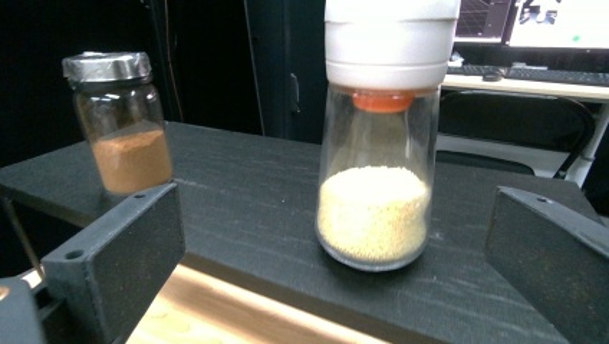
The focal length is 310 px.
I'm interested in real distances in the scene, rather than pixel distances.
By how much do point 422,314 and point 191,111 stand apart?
4.973 feet

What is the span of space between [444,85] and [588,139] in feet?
1.689

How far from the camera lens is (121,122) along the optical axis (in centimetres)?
22.9

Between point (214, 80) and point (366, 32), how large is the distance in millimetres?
1461

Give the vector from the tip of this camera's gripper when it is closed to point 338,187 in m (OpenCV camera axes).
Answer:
(0.009, -0.001, 0.052)

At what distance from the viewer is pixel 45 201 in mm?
253

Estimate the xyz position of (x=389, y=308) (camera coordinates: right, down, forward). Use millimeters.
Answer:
(42, 66, 150)

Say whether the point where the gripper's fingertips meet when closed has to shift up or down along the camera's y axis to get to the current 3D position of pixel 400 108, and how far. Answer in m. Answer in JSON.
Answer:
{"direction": "up", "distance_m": 0.039}

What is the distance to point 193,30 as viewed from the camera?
135.9cm

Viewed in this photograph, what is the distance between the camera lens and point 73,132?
113.9 cm

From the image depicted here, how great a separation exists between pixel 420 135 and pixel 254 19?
1.480 meters

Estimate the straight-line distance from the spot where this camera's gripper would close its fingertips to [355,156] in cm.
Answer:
5.0

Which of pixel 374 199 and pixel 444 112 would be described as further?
pixel 444 112

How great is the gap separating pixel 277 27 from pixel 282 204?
145.3cm

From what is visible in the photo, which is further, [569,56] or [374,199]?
[569,56]

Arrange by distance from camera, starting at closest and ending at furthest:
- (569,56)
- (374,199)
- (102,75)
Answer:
(374,199), (102,75), (569,56)

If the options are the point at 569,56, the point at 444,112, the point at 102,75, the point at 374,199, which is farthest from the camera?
the point at 569,56

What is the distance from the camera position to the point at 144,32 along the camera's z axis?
1.305 meters

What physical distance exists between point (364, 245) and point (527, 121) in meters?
1.043

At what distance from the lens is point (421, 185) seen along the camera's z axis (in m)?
0.161

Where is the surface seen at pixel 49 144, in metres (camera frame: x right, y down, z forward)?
(-0.885, -0.101, 1.077)

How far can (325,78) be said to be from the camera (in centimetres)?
205.4

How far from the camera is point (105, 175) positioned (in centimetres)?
24.8

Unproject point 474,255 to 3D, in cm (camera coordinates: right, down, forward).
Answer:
(10.2, 4.9, 18.4)

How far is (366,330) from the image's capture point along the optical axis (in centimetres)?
14.9

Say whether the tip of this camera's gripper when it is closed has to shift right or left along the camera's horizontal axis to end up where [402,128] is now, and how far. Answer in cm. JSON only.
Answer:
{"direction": "right", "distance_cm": 3.9}

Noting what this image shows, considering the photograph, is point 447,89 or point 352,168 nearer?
point 352,168
